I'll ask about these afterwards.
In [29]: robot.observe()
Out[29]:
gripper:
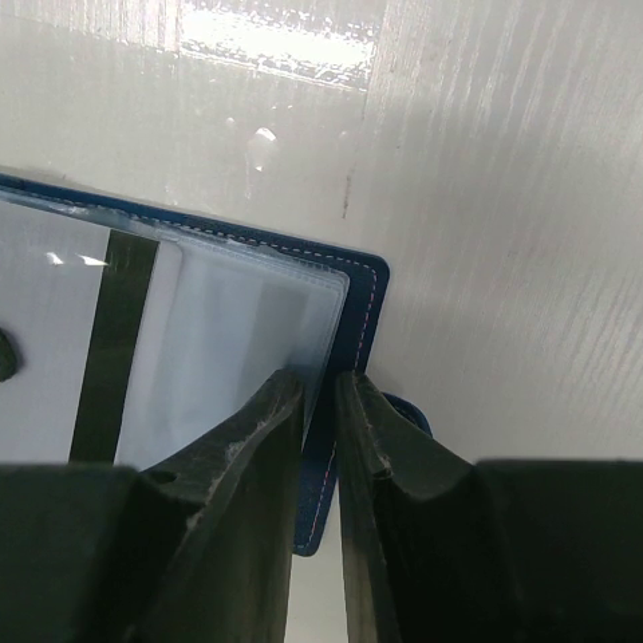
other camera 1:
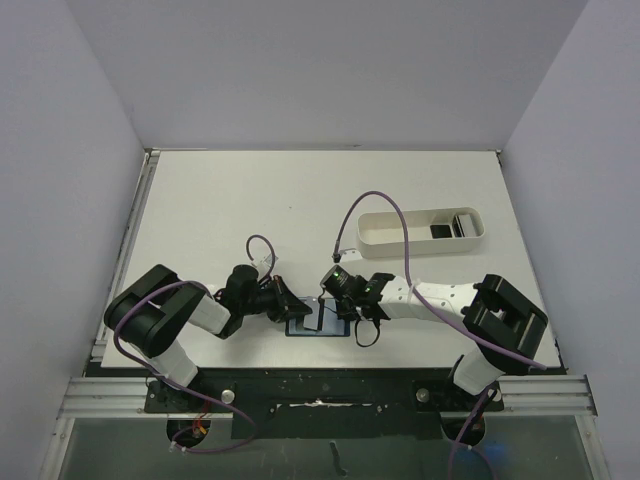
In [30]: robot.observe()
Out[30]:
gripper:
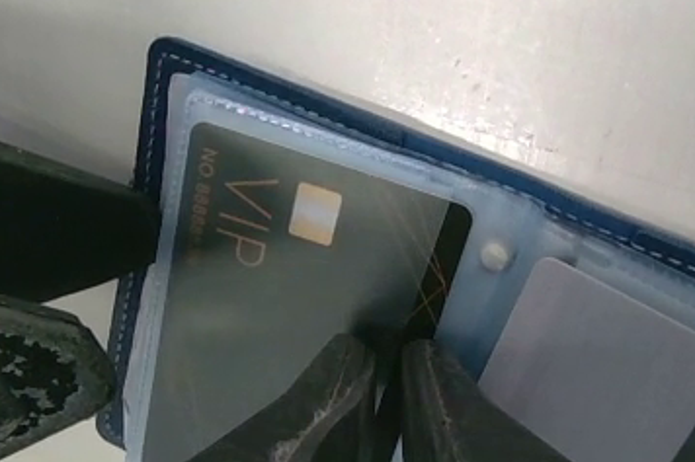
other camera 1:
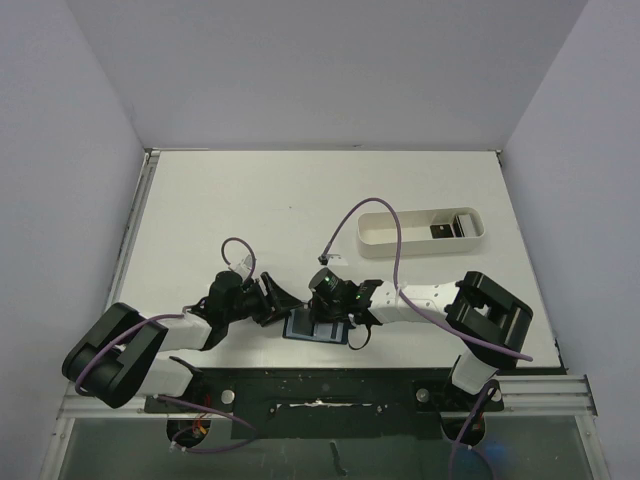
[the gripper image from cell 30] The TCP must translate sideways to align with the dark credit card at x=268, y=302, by 24 mm to the left.
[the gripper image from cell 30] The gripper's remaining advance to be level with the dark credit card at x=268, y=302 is 11 mm.
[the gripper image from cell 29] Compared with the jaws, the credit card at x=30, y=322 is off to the left.
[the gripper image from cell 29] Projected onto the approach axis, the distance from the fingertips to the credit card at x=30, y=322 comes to 16 mm.
